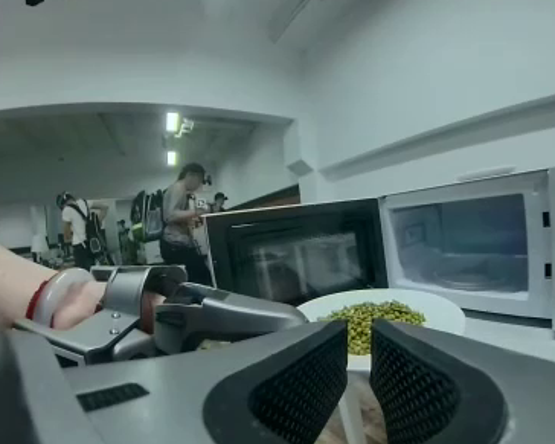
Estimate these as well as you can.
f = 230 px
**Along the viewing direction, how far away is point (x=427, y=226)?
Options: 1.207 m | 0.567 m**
0.567 m

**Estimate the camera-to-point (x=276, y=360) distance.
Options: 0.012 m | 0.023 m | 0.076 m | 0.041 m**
0.076 m

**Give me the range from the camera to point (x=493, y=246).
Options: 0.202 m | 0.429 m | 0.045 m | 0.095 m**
0.429 m

